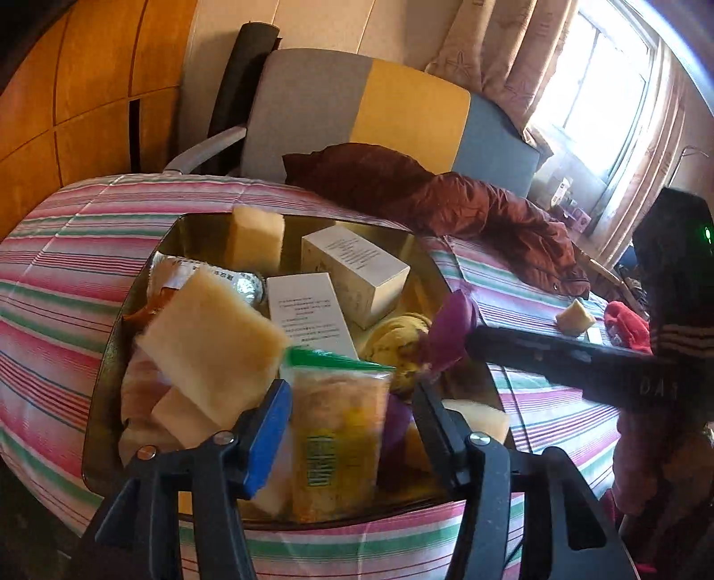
Input: Would the yellow Weidan snack pack at <337, 442> be farther from the viewpoint than the loose yellow sponge at <576, 317>?
Output: No.
Input: How much distance lies between the dark red jacket at <446, 196> and the loose yellow sponge at <576, 317>, point to point? Answer in millimeters. No need to be exact.
Output: 291 mm.
Input: From this vantage point, how far off is the dark red jacket at <446, 196>? Answer in millimeters. No need to be exact.
Output: 362 mm.
Input: Tell me how far into the scene the spot at <542, 220> sits, measured from the camera. Answer in millimeters. No need to be exact.
Output: 441 mm.
Input: How much farther from the viewer is the spot at <354, 170> than the spot at <551, 340>? Answer in millimeters. No need to be exact.
Output: 297 mm.
Input: I'm checking: the gold tin box at <179, 232> further than 460 mm from the camera?
Output: No.
Input: how far is it the spot at <551, 340> to the spot at <183, 221>
Answer in millimeters. No need to be exact.
Output: 310 mm.
